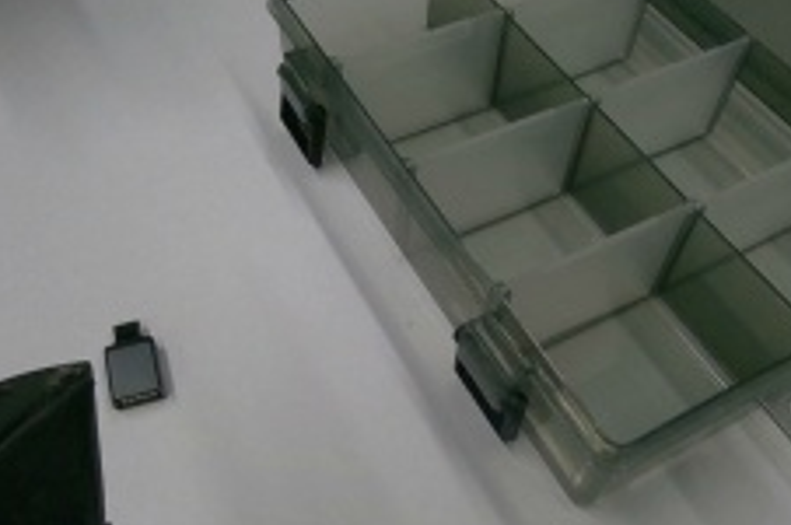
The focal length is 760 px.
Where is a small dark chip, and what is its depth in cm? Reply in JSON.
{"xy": [134, 369], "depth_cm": 21.6}
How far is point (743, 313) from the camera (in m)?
0.206
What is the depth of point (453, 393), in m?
0.222
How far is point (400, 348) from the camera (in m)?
0.230
